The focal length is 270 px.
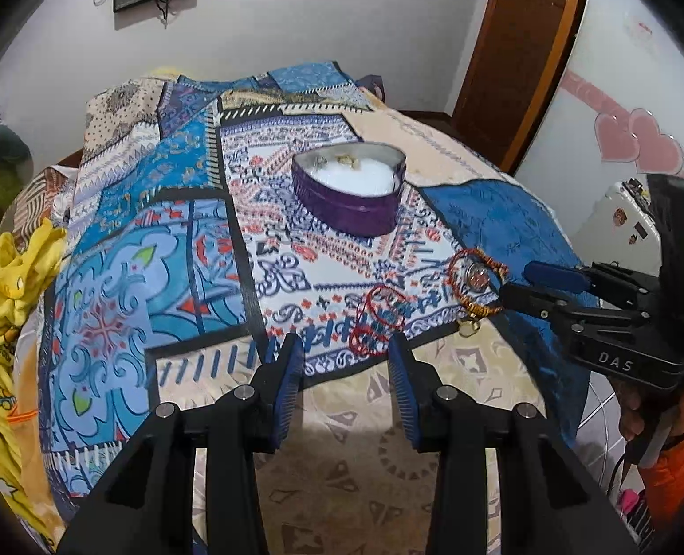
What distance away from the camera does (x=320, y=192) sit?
0.192 m

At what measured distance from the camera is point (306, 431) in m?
0.106

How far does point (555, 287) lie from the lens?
0.548 feet

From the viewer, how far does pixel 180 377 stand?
114 millimetres

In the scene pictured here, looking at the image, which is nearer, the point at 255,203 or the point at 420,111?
the point at 255,203

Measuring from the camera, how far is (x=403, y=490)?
0.292ft

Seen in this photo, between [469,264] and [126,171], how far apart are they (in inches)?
20.84

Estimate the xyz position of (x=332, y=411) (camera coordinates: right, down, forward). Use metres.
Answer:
(-0.004, 0.061, 0.113)

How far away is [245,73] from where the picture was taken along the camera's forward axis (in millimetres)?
1081

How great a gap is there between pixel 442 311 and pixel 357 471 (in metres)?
0.104

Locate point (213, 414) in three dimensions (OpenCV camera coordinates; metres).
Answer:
(-0.037, 0.040, 0.066)

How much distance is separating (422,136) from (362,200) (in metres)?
0.245

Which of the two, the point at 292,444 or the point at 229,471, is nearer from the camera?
the point at 229,471

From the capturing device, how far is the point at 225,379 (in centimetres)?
11.9

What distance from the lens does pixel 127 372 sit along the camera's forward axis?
0.353 feet

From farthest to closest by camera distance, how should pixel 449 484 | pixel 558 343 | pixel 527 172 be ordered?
pixel 527 172 → pixel 558 343 → pixel 449 484

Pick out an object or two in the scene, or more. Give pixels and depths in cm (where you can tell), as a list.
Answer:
- yellow cloth (18,271)
- purple heart-shaped tin (353,200): 18.0 cm
- wooden door (515,67): 110.3 cm
- white cabinet (626,218)

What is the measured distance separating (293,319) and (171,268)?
76mm
